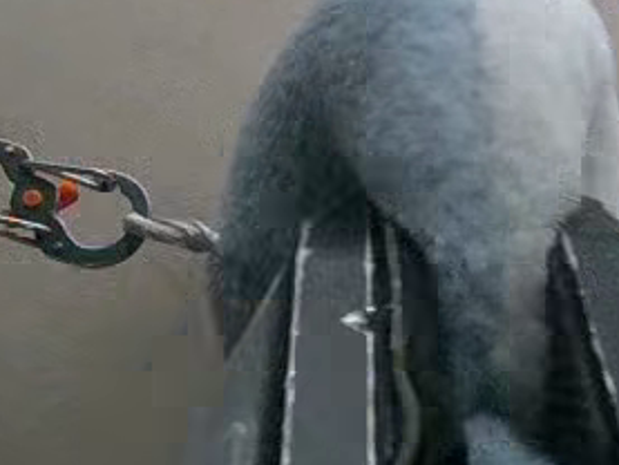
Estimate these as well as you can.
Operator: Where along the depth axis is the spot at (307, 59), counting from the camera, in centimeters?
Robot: It's about 9.2 cm away.
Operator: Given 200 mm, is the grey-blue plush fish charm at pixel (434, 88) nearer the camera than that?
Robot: Yes.
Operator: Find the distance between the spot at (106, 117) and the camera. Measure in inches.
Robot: The camera is 5.4 in from the spot at (106, 117).
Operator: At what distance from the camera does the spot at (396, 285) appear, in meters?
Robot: About 0.072 m from the camera.
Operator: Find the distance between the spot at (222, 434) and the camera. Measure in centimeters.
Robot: About 6.4 cm from the camera.
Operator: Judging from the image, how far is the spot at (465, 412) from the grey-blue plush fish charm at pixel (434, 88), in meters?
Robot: roughly 0.028 m
